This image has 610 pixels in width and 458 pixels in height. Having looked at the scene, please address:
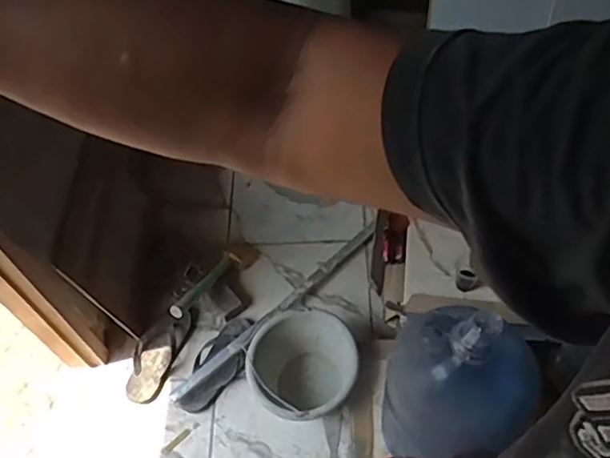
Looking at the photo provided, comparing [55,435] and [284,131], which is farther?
[55,435]

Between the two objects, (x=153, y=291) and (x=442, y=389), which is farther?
(x=153, y=291)

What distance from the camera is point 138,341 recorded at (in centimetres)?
164.1

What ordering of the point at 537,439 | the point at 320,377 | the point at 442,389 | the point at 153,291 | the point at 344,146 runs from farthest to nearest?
the point at 153,291, the point at 320,377, the point at 442,389, the point at 344,146, the point at 537,439

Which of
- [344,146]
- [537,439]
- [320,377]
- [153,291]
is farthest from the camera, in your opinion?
[153,291]

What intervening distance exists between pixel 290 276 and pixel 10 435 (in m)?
0.876

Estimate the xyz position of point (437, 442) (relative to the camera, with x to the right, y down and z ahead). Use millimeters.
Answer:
(222, 357, 1016)

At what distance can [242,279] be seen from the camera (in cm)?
173.6

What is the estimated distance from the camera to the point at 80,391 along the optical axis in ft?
5.396

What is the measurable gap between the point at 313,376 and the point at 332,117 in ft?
4.174

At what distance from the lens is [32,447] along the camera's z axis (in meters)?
1.612

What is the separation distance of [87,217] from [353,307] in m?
0.740

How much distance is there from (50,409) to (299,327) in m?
0.747

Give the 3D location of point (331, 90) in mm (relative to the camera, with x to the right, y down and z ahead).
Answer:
(12, -64, 280)

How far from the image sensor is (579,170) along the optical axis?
211 mm

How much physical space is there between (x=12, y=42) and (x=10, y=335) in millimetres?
1710

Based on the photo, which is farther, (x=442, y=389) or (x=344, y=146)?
(x=442, y=389)

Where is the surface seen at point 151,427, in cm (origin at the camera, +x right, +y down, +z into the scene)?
(-39.1, 50.5, 154.7)

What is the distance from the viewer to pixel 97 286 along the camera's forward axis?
1580 mm

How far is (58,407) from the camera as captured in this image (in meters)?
1.648

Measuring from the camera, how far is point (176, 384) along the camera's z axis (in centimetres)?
157.0

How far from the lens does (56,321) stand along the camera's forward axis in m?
1.405

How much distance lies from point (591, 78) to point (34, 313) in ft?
4.502
